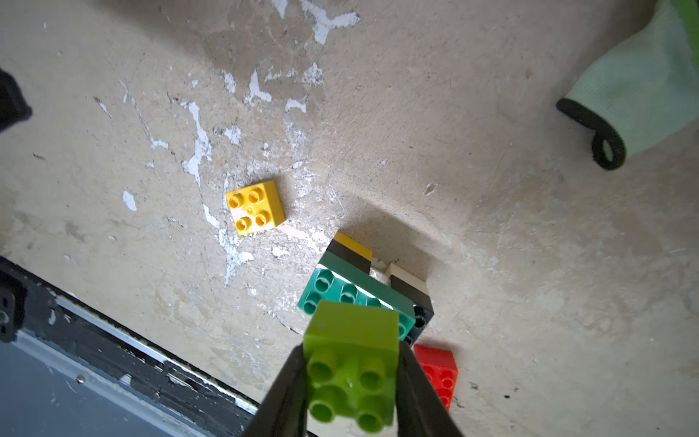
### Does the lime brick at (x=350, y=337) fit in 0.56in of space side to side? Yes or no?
no

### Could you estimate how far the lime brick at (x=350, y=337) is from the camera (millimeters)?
81

